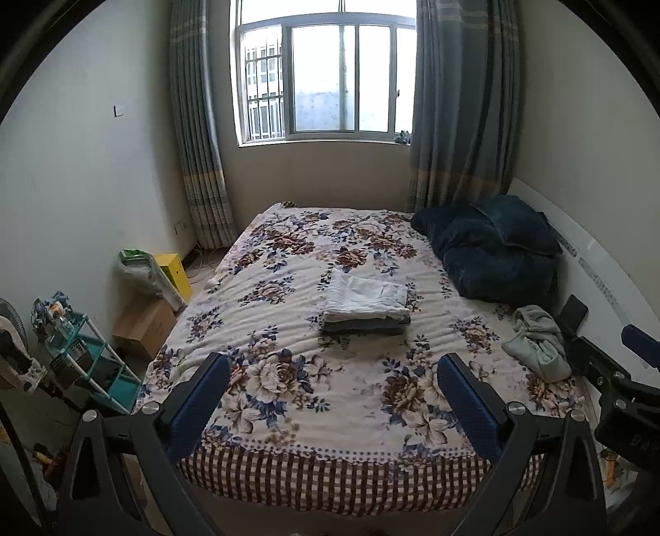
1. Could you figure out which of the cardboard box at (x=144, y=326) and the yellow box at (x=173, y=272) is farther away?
The yellow box.
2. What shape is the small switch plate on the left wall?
rectangular
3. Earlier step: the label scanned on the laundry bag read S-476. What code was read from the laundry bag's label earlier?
S-476
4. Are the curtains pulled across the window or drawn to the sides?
The curtains are drawn to the sides.
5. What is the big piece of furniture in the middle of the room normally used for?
sleeping on
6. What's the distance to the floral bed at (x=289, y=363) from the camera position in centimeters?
72.2 cm.
